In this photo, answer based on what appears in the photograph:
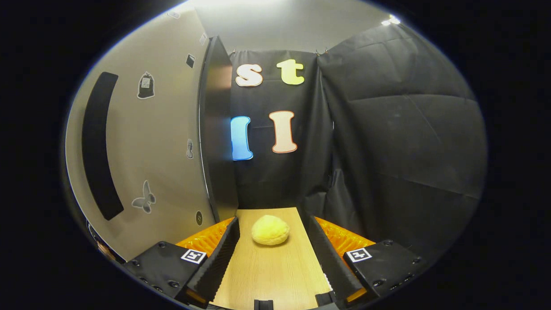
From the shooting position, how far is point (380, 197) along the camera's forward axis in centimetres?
62.0

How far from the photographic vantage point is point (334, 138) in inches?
34.02

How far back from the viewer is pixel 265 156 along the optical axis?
794 mm

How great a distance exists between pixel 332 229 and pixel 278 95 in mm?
819

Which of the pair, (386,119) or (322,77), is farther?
(322,77)

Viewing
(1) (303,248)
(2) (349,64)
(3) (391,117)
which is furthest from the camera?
(2) (349,64)

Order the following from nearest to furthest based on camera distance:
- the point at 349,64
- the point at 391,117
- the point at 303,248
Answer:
the point at 303,248, the point at 391,117, the point at 349,64

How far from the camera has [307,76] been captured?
793 mm

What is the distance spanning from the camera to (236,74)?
72.5cm

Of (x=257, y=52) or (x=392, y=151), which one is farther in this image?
(x=257, y=52)

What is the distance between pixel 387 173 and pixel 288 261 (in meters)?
0.68

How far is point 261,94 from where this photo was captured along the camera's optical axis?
2.496 feet

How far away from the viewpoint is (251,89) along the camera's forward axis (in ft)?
2.46

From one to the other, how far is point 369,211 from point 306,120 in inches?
29.58

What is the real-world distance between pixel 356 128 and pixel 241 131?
0.69 metres

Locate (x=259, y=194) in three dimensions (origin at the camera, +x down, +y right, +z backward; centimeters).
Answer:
(25.9, -9.5, -80.2)

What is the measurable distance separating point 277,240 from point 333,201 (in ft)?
1.79

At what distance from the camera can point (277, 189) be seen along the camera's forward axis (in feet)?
2.67

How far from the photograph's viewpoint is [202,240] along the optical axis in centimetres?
8.3

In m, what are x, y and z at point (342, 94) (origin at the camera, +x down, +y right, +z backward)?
(-0.453, 0.443, -0.791)

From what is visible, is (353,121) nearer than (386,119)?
No

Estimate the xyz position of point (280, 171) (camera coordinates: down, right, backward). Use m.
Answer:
(0.106, 0.030, -0.808)

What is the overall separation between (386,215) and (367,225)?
0.16 metres
